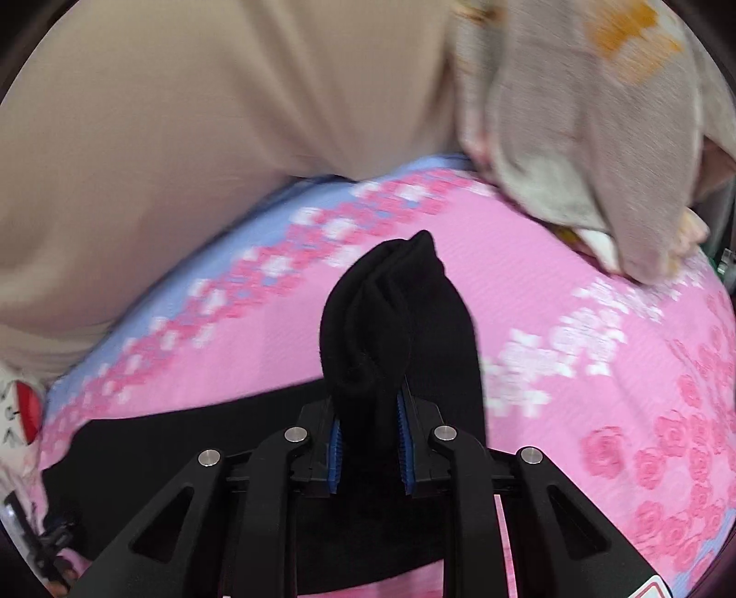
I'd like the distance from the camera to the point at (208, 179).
0.296 metres

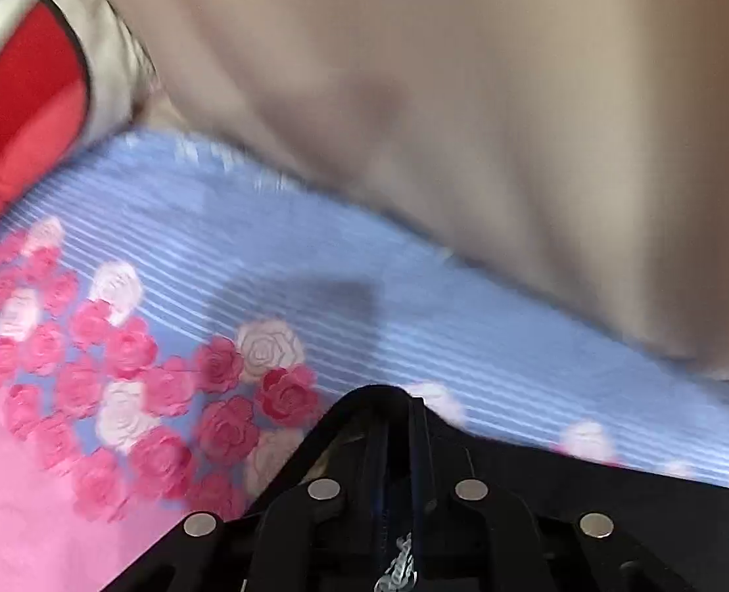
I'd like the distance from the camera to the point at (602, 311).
0.230 metres

